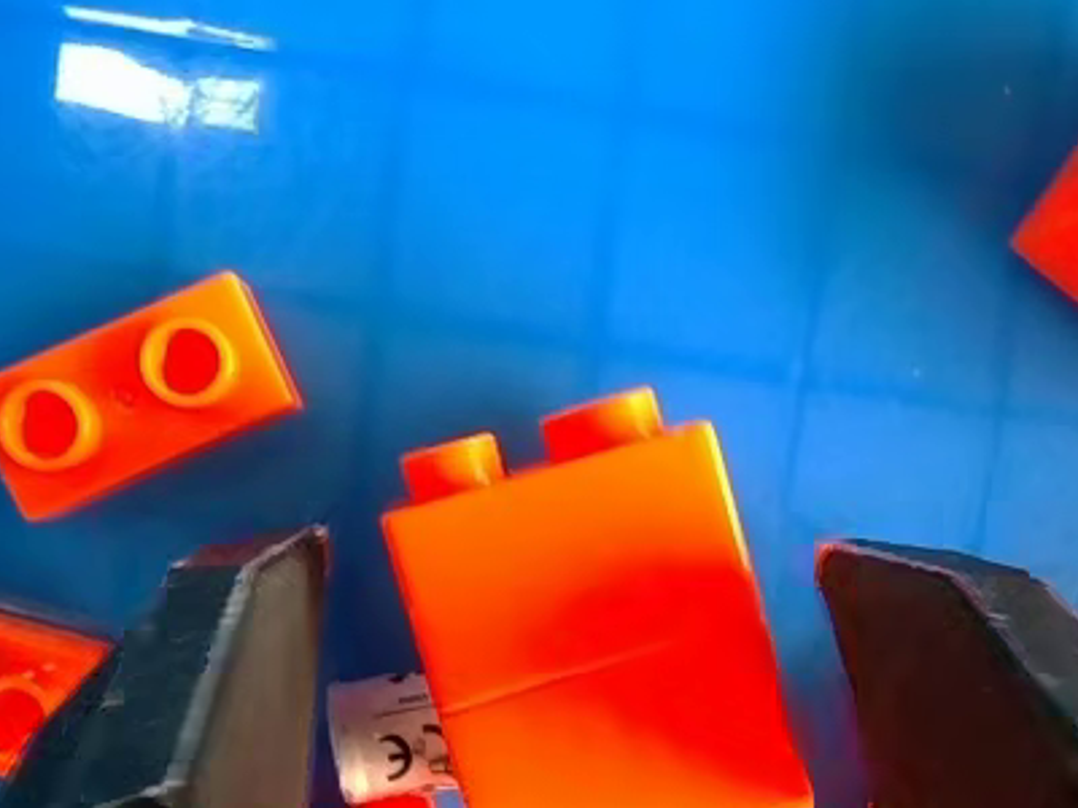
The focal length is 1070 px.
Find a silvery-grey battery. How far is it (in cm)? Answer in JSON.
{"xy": [389, 747], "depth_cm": 11.4}
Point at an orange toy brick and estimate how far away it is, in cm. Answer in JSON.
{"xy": [179, 375], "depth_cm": 10.5}
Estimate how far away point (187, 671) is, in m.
0.076
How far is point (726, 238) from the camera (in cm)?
12.5
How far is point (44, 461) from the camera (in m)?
0.101
